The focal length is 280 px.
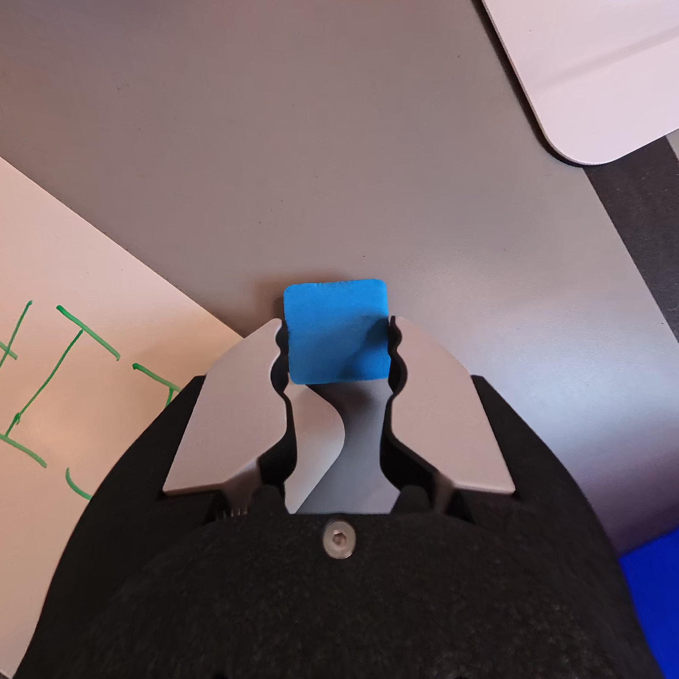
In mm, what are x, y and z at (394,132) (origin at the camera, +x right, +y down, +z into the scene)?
(30, -113, 155)

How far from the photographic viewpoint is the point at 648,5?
0.150 meters

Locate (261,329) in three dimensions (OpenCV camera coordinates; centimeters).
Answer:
(-3.2, -0.4, 11.6)

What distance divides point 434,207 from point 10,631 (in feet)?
1.093

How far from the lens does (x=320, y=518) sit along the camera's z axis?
5.2cm

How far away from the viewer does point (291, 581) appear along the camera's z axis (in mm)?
45

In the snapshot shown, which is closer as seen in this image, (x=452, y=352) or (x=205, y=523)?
(x=205, y=523)

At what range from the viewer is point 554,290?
15.9 cm

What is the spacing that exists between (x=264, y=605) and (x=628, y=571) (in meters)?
0.218

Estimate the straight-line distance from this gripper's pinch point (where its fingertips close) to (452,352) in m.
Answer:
0.067

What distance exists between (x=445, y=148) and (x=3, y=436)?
289mm

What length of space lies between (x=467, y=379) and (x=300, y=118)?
0.160 metres

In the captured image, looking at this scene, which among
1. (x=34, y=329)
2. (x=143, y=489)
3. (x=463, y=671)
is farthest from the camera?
(x=34, y=329)

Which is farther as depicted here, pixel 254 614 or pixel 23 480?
pixel 23 480

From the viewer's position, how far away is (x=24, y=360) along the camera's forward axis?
0.509 ft

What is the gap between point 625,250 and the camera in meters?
0.158

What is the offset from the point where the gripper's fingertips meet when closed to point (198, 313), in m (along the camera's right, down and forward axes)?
(-0.077, -0.006, 0.012)

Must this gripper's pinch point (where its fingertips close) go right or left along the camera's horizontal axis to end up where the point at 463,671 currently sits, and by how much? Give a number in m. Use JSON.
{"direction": "right", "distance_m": 0.016}

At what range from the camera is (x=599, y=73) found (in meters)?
0.151

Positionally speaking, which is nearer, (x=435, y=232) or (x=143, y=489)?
(x=143, y=489)

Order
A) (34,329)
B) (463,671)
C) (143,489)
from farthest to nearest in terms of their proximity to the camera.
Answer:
(34,329)
(143,489)
(463,671)

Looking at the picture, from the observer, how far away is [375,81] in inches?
6.08

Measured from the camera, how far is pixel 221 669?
0.037m

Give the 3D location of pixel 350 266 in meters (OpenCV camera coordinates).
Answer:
(0.006, -0.040, 0.157)

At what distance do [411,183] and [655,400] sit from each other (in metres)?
0.183

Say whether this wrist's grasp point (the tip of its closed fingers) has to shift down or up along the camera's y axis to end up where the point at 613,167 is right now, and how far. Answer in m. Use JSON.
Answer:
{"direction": "up", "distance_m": 0.086}
